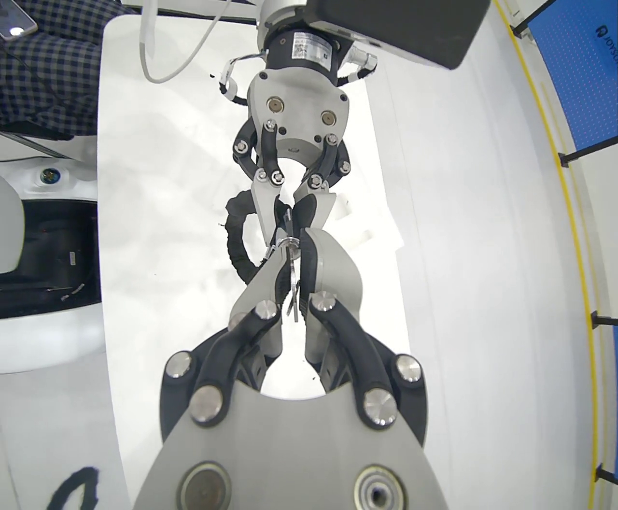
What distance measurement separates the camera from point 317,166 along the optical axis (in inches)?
6.98

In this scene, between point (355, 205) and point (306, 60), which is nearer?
point (306, 60)

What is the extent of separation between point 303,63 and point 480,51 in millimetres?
2851

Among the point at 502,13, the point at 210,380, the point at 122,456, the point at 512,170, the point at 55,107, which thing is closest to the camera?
the point at 210,380

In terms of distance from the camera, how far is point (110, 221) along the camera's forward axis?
0.399 metres

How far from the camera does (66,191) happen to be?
1.911ft

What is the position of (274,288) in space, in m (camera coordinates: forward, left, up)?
(0.102, 0.013, -0.019)

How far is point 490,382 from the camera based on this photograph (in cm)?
137.3

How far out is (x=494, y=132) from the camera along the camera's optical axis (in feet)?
5.756

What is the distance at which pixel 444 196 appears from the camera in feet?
4.881

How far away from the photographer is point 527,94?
6.661 ft

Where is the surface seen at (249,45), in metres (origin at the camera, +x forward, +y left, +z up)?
(0.511, 0.122, 0.461)

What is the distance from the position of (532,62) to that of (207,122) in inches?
137.55

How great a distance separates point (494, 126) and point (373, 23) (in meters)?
2.446

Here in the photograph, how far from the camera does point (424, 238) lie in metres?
1.390

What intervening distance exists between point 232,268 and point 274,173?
1.065 ft

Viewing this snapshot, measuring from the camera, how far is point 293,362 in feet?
1.523

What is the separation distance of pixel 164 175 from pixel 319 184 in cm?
38.7

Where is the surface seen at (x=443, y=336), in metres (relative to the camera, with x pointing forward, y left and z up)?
(1.323, -0.837, -0.544)

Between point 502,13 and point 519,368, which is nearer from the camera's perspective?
point 519,368

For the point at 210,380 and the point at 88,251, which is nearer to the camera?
the point at 210,380

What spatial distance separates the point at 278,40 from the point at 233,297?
1.298ft

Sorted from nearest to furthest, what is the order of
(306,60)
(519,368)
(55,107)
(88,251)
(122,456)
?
1. (306,60)
2. (122,456)
3. (55,107)
4. (88,251)
5. (519,368)
